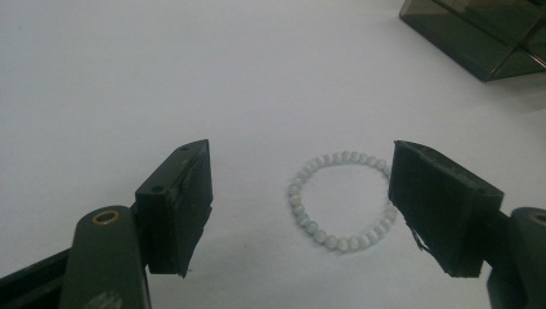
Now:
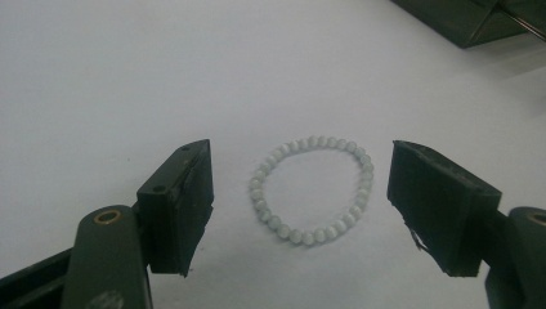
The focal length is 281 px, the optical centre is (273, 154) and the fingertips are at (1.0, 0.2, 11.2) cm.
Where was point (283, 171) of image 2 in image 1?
[319, 181]
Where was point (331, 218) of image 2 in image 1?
[363, 228]
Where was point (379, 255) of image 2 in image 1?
[407, 266]
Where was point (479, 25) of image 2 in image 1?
[501, 61]
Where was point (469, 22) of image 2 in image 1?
[490, 58]
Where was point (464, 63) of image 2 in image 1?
[484, 96]
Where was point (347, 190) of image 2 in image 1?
[377, 204]
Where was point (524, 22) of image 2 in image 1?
[545, 62]
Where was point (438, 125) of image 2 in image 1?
[460, 152]
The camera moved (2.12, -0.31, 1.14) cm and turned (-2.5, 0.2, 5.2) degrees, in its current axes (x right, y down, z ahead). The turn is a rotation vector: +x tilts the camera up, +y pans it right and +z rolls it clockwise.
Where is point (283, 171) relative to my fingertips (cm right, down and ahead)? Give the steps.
In image 1: (319, 181)
Lens distortion: small
Without the rotation = (319, 181) rotated by (2.5, -0.2, -5.2) degrees = (320, 164)
Disparity in x = 320 - 283 = 37 px
Pixels from centre = 320 - 273 = 47 px
Depth = (focal length * move right - pixels from centre * move ahead) / disparity = (281 * 2.12 - 47 * 1.14) / 37 = (595.72 - 53.58) / 37 = 542.14 / 37 = 14.7 cm
Right of the camera = (x - centre x) * depth / focal length = (283 - 273) * 14.7 / 281 = 0.5 cm
Down from the camera = (y - centre y) * depth / focal length = (171 - 154) * 14.7 / 281 = 0.9 cm
Offset = (right, down, depth) - fingertips = (0.5, 0.9, 14.7) - (1.0, 0.2, 11.2) = (-0.5, 0.7, 3.5) cm
Between the fingers? no
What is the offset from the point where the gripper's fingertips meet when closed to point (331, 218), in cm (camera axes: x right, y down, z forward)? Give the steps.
In image 1: (363, 228)
Lens distortion: small
Without the rotation = (363, 228) rotated by (2.5, -0.2, -5.2) degrees = (367, 207)
Disparity in x = 367 - 331 = 36 px
Pixels from centre = 367 - 273 = 94 px
Depth = (focal length * move right - pixels from centre * move ahead) / disparity = (281 * 2.12 - 94 * 1.14) / 36 = (595.72 - 107.16) / 36 = 488.56 / 36 = 13.6 cm
Right of the camera = (x - centre x) * depth / focal length = (331 - 273) * 13.6 / 281 = 2.8 cm
Down from the camera = (y - centre y) * depth / focal length = (218 - 154) * 13.6 / 281 = 3.1 cm
Offset = (right, down, depth) - fingertips = (2.8, 3.1, 13.6) - (1.0, 0.2, 11.2) = (1.8, 2.9, 2.4) cm
Between the fingers? no
